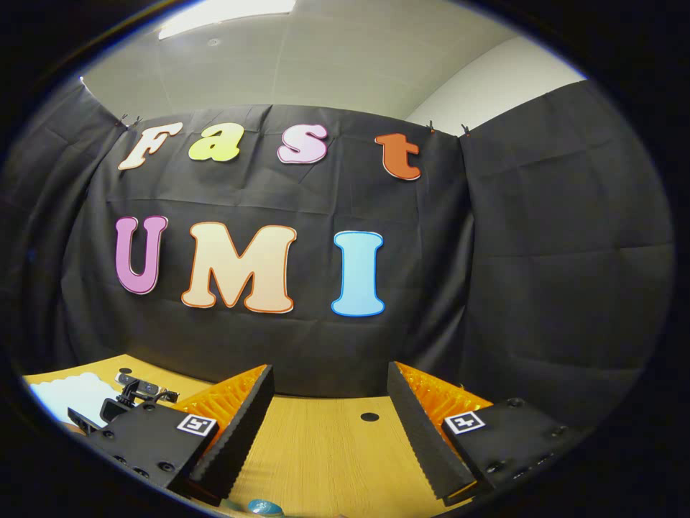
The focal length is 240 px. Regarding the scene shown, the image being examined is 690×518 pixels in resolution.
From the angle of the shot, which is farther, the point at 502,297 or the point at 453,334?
the point at 453,334

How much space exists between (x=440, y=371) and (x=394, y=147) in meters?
1.10

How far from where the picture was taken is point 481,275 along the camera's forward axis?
806 mm

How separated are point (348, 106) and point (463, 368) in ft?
9.14

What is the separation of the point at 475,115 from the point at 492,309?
4.617 feet

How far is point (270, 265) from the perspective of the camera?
0.72 m

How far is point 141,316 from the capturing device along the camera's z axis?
547 mm

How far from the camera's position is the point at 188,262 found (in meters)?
0.64

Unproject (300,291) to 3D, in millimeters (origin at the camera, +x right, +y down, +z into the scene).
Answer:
(-143, 120, 730)

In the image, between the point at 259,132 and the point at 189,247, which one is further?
the point at 259,132

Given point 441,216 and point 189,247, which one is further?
point 441,216

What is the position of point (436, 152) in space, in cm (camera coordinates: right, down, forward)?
(44.3, -57.4, 93.6)

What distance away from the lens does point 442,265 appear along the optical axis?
32.88 inches

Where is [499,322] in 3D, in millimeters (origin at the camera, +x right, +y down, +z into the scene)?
(566, 256, 676)

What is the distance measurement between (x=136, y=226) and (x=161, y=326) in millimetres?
435

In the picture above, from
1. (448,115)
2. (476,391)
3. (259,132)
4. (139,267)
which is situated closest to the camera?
(139,267)

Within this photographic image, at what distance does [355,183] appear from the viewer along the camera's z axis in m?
0.84

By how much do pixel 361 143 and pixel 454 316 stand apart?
2.955ft

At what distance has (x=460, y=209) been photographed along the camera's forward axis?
0.89 meters

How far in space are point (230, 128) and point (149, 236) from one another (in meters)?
0.64

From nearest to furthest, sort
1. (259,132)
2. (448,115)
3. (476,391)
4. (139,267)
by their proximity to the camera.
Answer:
1. (139,267)
2. (476,391)
3. (259,132)
4. (448,115)

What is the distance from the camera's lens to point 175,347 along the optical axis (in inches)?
22.79

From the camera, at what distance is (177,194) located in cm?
66.9
